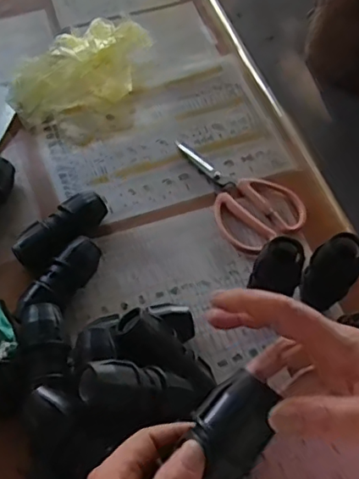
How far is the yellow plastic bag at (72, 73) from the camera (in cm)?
74.8
